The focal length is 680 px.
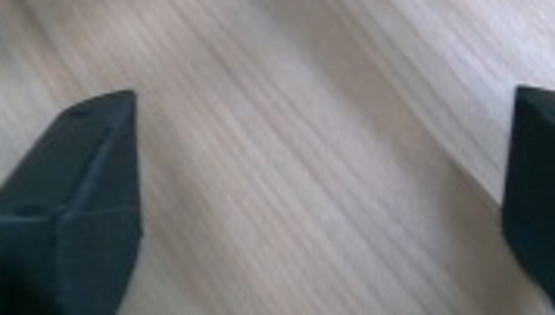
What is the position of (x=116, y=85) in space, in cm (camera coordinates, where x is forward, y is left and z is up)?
(12.1, 2.9, 1.3)

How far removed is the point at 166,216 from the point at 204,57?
0.03m

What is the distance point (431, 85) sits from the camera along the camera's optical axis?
4.75 inches

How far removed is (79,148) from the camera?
3.04 inches

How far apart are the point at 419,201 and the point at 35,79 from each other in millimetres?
71

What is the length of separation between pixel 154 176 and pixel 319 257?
0.03m

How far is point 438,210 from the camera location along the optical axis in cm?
11.2

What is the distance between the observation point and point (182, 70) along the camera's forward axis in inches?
4.82

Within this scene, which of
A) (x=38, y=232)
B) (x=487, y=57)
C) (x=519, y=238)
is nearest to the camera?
(x=38, y=232)

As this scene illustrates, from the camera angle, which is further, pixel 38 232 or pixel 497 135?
pixel 497 135

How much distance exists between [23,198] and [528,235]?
0.06 meters

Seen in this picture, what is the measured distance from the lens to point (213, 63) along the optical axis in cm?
12.3

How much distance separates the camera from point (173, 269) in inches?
4.27

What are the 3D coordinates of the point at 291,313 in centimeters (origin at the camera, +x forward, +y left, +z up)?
(10.6, -0.2, -2.3)

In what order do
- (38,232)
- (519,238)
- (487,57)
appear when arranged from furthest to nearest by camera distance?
(487,57) > (519,238) > (38,232)

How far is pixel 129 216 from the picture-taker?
87mm

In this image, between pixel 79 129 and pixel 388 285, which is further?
pixel 388 285

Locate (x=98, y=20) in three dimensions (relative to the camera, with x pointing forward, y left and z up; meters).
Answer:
(0.127, 0.034, 0.026)

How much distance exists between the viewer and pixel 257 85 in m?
0.12

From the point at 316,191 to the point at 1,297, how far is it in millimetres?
59

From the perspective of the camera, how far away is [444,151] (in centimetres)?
11.6

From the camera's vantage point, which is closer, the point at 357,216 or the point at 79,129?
the point at 79,129

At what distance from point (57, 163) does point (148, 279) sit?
3.9cm
